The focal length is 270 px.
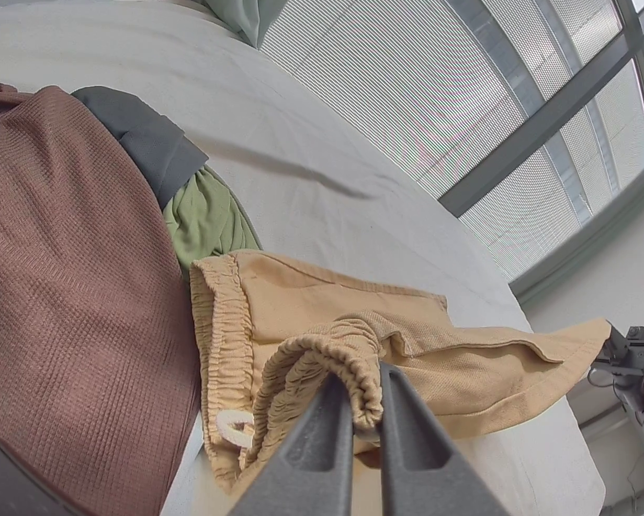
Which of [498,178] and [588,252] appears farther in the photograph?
[588,252]

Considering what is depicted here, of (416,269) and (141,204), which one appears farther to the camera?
(416,269)

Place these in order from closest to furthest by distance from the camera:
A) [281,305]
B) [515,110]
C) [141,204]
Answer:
[141,204]
[281,305]
[515,110]

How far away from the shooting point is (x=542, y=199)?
1300 mm

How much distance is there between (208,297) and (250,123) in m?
0.37

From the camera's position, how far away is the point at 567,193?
49.33 inches

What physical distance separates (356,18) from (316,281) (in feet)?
3.47

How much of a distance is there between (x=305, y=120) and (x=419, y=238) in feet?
1.43

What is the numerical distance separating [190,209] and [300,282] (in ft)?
0.42

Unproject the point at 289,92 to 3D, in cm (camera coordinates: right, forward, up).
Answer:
(-11.1, 72.4, 49.0)

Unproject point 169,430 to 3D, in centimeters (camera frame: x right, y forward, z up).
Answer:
(-9.2, 13.8, -10.3)

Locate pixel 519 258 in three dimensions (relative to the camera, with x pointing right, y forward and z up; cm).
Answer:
(140.0, 162.2, -3.5)

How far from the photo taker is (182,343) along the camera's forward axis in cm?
17.7

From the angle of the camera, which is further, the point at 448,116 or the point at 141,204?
the point at 448,116

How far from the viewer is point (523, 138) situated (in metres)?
1.08

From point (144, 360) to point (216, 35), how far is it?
2.846 ft

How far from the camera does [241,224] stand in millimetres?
260

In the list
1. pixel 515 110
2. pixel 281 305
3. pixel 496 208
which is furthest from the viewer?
pixel 496 208

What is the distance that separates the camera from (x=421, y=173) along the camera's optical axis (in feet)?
4.28

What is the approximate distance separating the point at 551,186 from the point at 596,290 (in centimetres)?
85.2

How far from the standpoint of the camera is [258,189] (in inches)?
13.90

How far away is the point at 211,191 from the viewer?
24.1 centimetres

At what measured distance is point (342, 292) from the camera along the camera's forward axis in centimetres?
33.3
